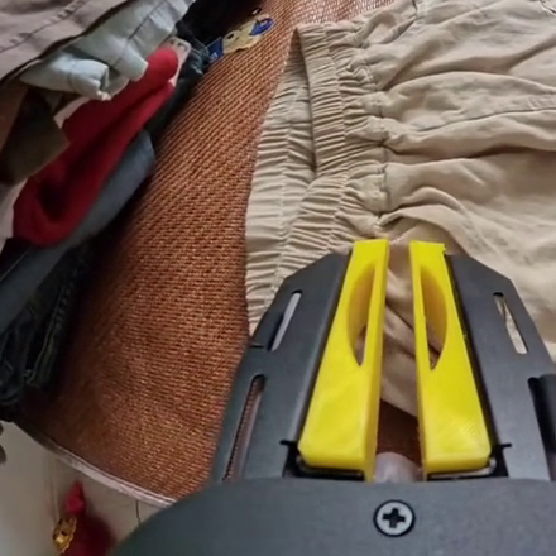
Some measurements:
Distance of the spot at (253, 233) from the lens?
Roughly 467 millimeters.
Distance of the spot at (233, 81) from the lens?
Roughly 636 millimeters.
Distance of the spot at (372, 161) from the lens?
Roughly 418 millimeters.
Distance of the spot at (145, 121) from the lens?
Roughly 532 millimeters.
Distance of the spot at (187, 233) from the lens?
Roughly 543 millimeters.
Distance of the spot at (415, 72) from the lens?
Roughly 439 millimeters.
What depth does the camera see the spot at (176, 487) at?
Roughly 458 millimeters.
